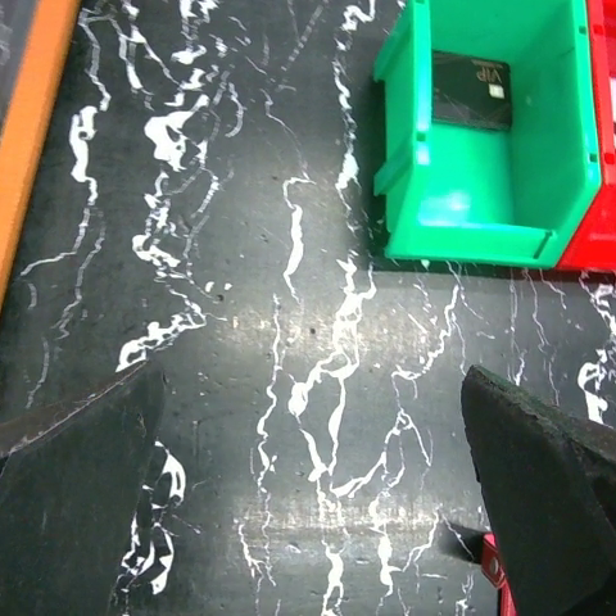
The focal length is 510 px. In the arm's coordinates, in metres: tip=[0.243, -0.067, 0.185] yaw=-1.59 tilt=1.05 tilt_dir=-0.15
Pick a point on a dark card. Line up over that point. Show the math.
Dark card: pixel (472, 86)
Where the gripper would land: (256, 385)
Gap right in the picture ≈ 0.157 m
Gap up in the picture ≈ 0.224 m
Picture right, in the arm's axes = (cos(yaw), sin(yaw)) = (cos(-1.59), sin(-1.59)) = (-0.019, -1.000)
Picture up, in the arm's axes = (-sin(yaw), cos(yaw)) = (1.000, -0.019)
Move = gap right × picture right + gap up × picture up = 0.157 × (-0.019, -1.000) + 0.224 × (1.000, -0.019) = (0.221, -0.161) m
Target = tip + move = (0.243, -0.067) + (0.221, -0.161) = (0.464, -0.228) m
Distance to move = √(0.221² + (-0.161)²) = 0.273 m
Lined up before the move (within 0.02 m)? 0.273 ≥ 0.02, so no
